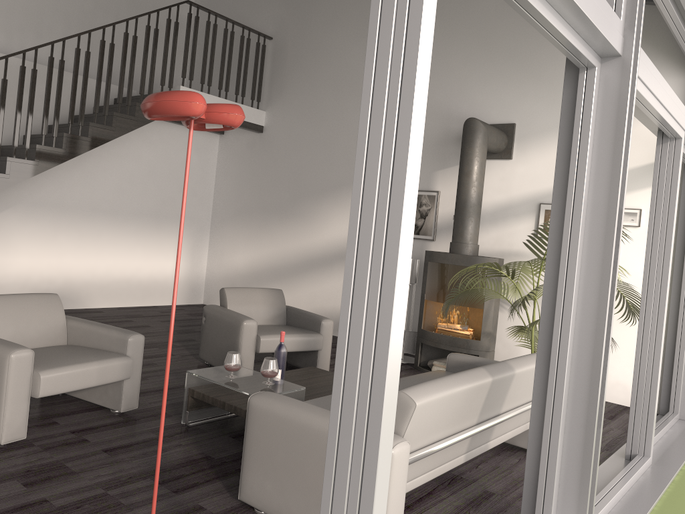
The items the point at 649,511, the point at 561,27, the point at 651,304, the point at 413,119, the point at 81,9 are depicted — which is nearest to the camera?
the point at 413,119

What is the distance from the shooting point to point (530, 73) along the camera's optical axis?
6251mm

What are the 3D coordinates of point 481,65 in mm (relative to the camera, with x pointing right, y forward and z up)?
(1547, 6608, 1881)

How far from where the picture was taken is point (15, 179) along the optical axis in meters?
6.11

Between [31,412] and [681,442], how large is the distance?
15.1ft

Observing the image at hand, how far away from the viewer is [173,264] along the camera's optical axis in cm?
888

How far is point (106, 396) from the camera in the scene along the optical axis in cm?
391

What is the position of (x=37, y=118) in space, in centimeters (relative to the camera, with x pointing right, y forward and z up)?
(-370, 720, 140)

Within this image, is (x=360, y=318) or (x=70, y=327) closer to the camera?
(x=360, y=318)

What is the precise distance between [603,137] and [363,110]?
162 centimetres

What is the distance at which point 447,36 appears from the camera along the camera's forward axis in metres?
6.90

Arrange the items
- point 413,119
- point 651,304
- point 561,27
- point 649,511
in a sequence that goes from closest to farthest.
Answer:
1. point 413,119
2. point 561,27
3. point 649,511
4. point 651,304

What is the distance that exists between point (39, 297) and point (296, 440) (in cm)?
241

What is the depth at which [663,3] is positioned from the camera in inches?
151

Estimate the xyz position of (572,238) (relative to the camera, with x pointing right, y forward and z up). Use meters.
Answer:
(1.02, 2.61, -0.02)

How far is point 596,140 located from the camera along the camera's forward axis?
2.63 m

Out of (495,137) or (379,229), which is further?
(495,137)

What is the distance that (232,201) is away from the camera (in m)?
9.07

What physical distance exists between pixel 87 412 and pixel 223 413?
87cm

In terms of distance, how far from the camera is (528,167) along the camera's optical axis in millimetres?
6195

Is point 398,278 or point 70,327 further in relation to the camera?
point 70,327

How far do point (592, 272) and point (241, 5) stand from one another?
26.4ft

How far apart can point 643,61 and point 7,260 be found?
22.8ft
